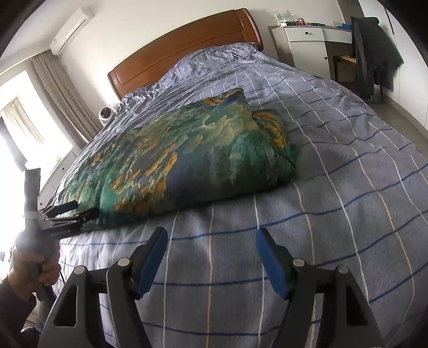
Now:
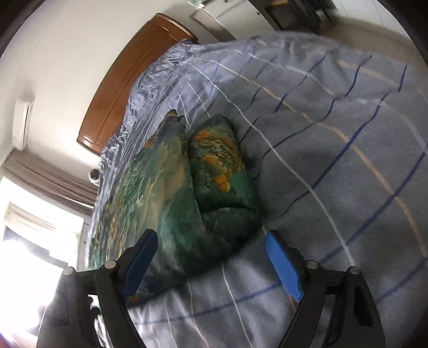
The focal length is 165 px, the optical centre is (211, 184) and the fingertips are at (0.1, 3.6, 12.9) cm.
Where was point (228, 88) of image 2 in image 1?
[285, 99]
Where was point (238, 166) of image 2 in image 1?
[288, 142]
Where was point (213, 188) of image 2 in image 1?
[272, 142]
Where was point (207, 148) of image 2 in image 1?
[269, 122]
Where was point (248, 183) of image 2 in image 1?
[291, 154]
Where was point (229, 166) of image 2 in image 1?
[284, 138]
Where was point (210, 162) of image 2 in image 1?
[271, 129]
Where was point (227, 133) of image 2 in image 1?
[281, 123]
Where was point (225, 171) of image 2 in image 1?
[281, 138]
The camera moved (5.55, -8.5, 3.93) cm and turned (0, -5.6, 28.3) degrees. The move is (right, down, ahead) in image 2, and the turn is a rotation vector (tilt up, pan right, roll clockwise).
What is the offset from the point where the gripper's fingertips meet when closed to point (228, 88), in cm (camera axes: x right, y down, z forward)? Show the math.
Same point in image 1: (285, 99)
Lens distortion: too large to triangulate
Estimated depth ≈ 24.6 cm
Right of the camera ≈ 2.9 cm
Down from the camera ≈ -16.4 cm
From the fingertips = (right, down, depth) - fingertips = (2.9, -16.4, 24.6) - (0.1, 3.6, 12.9) = (2.8, -20.0, 11.7) cm
Between the fingers? no
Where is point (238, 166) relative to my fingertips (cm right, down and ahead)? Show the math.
Same point in image 1: (288, 142)
Lens distortion: too large to triangulate
Estimated depth ≈ 14.5 cm
Right of the camera ≈ 2.5 cm
Down from the camera ≈ -1.5 cm
From the fingertips = (right, down, depth) - fingertips = (2.5, -1.5, 14.5) - (0.1, 3.6, 12.9) = (2.4, -5.1, 1.6) cm
Between the fingers? no
